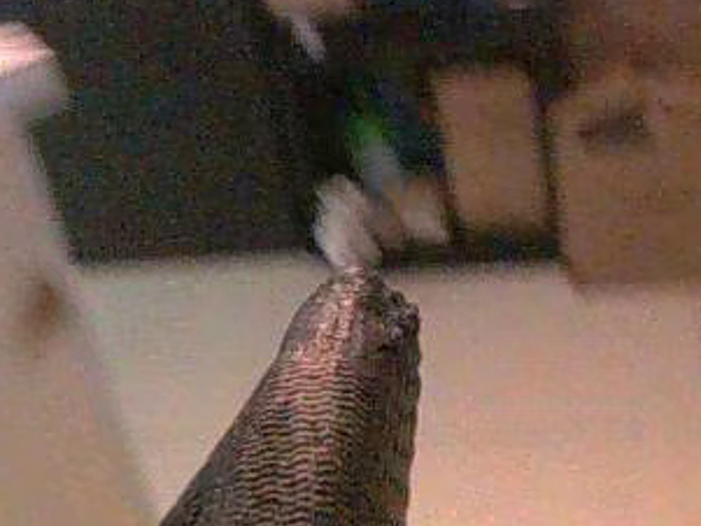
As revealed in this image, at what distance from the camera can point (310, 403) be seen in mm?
73

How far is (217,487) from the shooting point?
2.81 inches

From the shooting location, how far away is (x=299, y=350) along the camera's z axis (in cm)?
8.5

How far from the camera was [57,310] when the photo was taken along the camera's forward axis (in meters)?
0.62
